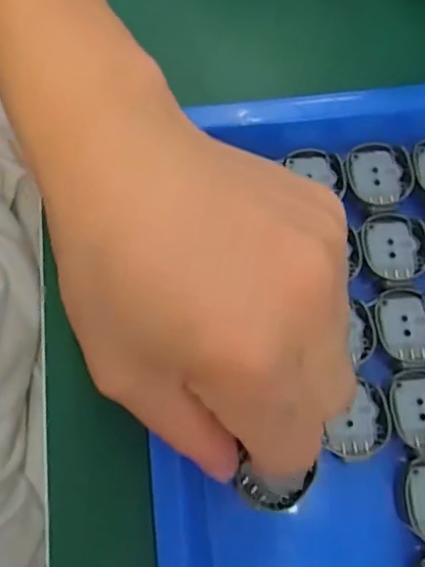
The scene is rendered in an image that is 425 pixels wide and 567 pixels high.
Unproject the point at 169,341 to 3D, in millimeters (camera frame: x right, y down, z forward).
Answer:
(-11, 14, 147)

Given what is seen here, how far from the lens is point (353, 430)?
0.723 feet

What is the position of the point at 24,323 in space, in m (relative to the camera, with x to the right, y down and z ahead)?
(-0.109, 0.023, 0.344)

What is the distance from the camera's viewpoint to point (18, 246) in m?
0.346

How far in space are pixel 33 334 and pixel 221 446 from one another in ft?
0.630

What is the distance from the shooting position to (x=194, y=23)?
329mm

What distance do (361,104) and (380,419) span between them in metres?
0.118

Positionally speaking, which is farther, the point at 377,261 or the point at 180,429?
the point at 377,261

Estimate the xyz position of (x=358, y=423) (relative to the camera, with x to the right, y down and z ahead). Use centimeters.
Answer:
(5.2, 5.0, 22.1)

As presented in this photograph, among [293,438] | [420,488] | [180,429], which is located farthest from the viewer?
[420,488]

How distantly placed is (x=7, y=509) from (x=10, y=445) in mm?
34

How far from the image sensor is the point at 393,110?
226mm

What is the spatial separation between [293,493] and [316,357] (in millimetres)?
82

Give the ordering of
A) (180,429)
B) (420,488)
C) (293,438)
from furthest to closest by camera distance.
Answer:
(420,488) > (180,429) > (293,438)

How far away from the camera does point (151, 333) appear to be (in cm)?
15.1

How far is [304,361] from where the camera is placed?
0.151 meters

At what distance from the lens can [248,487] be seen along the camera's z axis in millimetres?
217

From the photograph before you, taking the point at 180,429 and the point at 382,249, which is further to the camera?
the point at 382,249

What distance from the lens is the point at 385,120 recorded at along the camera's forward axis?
0.751ft

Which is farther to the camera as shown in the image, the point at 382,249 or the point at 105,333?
the point at 382,249

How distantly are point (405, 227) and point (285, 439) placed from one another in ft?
0.364

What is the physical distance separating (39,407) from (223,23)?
25.0 cm

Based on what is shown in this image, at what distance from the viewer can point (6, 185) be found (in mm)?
364
